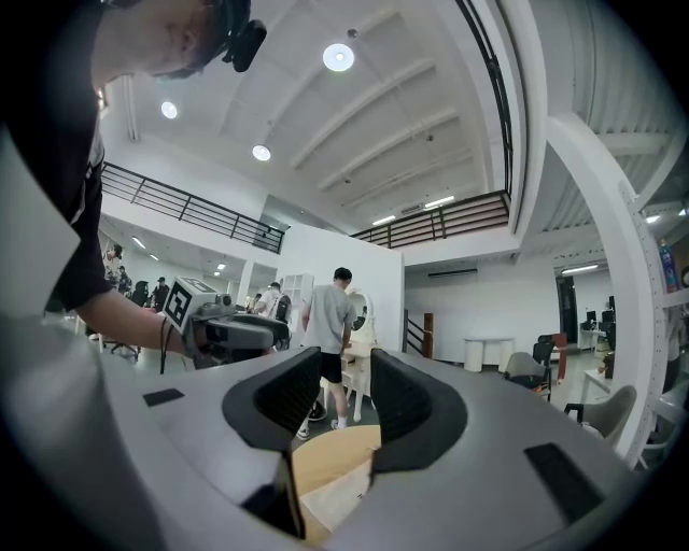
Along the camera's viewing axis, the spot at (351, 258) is 2.7 m out.
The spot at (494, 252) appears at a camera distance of 2.4 m.
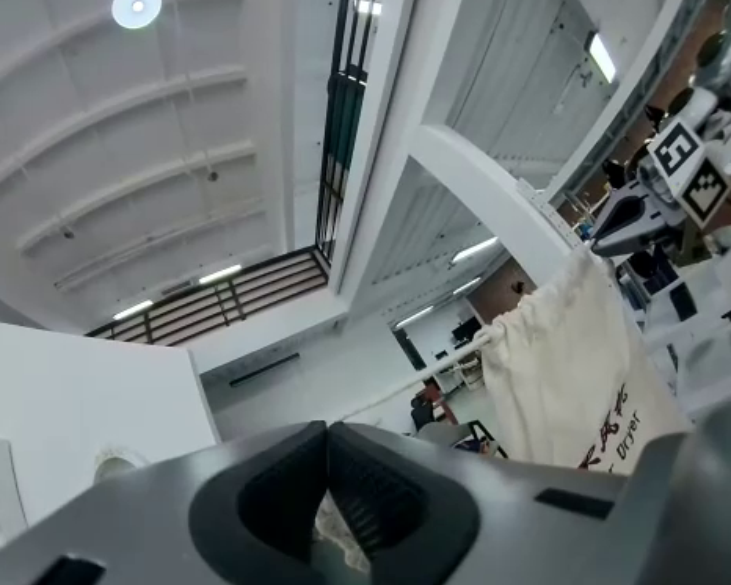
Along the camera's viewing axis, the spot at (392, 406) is 4.0 m out.
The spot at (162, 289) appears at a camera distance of 4.9 m.
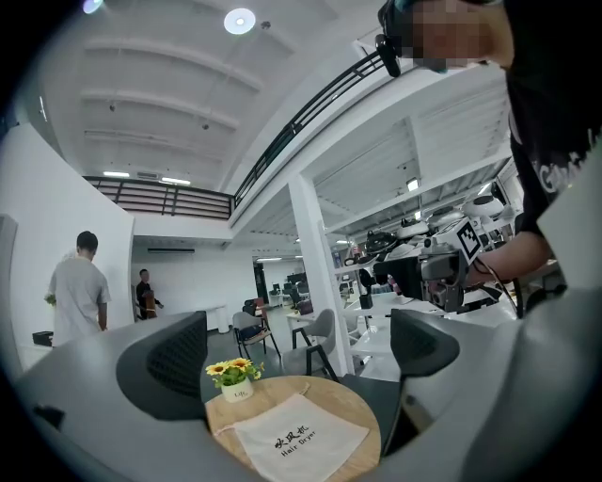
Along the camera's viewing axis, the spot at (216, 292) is 3.6 m out.
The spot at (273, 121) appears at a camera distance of 3.4 m.
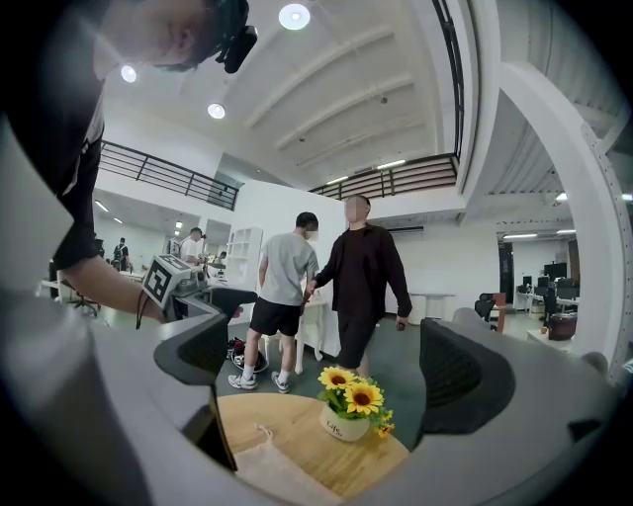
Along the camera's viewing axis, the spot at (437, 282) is 3.1 m out.
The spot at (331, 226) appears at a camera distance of 2.0 m.
